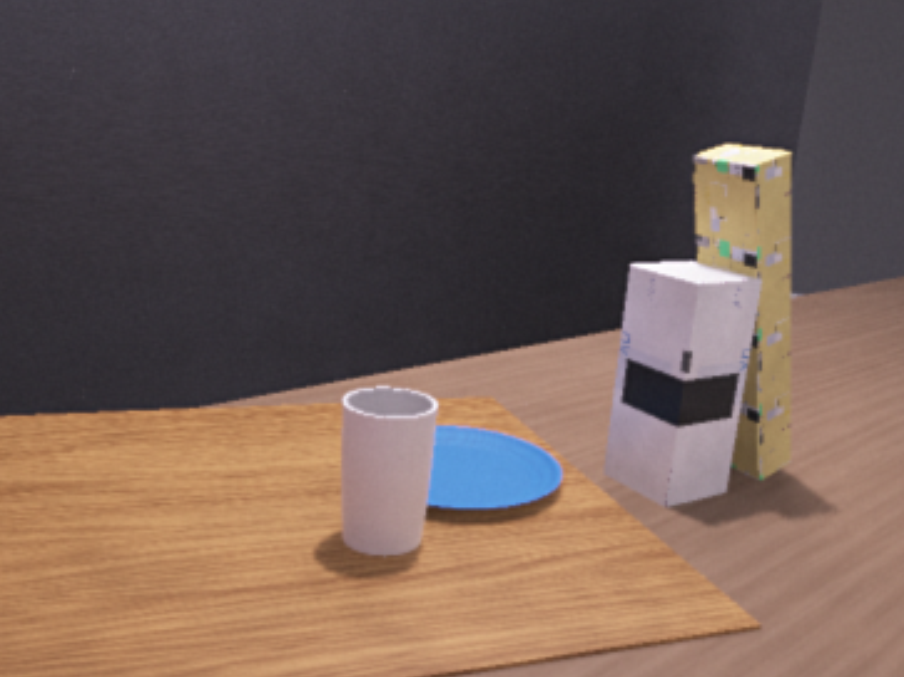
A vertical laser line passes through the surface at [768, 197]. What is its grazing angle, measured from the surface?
1 degree
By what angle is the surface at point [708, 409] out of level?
90 degrees
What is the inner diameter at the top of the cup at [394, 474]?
0.044 meters
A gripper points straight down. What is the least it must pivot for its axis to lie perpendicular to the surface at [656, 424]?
90 degrees
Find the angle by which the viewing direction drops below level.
15 degrees
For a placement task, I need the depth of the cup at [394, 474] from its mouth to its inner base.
0.068 meters
